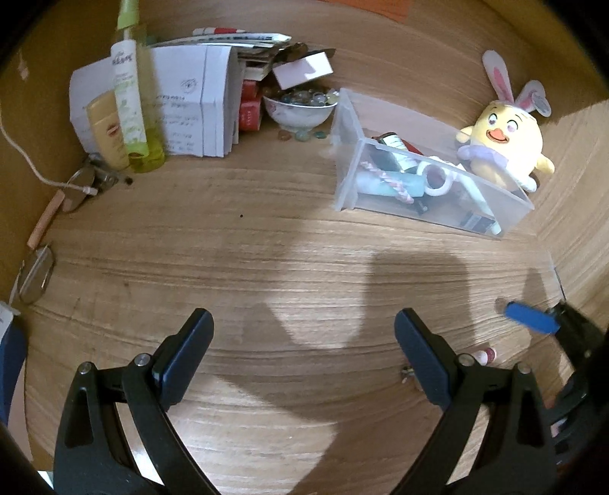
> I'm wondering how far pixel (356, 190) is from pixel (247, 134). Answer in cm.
18.5 centimeters.
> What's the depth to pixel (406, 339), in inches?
3.8 inches.
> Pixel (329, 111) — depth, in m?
0.274 meters.
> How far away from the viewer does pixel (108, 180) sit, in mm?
195 millimeters.
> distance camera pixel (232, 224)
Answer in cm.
19.1 centimeters.
